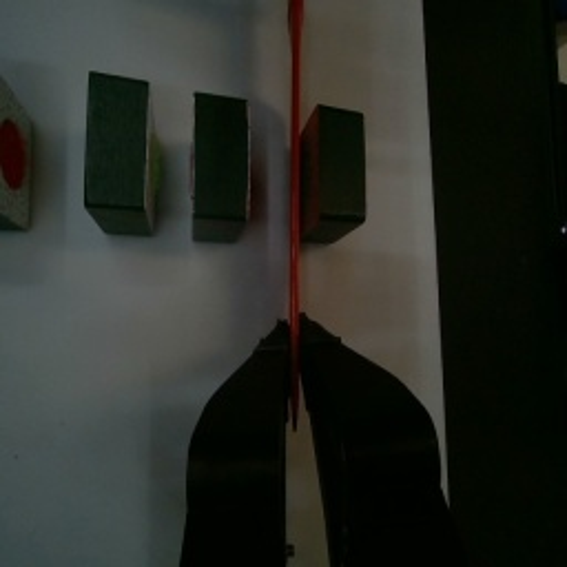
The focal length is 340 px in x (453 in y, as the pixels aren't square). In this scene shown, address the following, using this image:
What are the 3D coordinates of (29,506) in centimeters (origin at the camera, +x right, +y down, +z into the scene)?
(-8.7, 5.7, 11.6)

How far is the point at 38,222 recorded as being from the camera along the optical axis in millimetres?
122

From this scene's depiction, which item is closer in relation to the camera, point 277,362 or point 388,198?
point 277,362

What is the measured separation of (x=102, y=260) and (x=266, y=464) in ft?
0.300

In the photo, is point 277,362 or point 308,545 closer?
point 277,362

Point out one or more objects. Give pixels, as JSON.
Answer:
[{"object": "sushi roll", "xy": [222, 167]}]

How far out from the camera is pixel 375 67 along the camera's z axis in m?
0.158

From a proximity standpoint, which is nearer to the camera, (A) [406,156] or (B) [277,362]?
(B) [277,362]

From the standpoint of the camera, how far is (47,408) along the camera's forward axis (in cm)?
11.9

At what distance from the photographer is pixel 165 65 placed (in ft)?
0.447

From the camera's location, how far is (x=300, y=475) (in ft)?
0.464

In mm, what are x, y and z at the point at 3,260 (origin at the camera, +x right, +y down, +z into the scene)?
(-99, -6, 119)

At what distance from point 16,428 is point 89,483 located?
0.093ft

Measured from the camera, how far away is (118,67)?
0.132 meters

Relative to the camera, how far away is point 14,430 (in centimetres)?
11.6

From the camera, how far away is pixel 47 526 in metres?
0.116

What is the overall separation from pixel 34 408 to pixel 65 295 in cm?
3.1
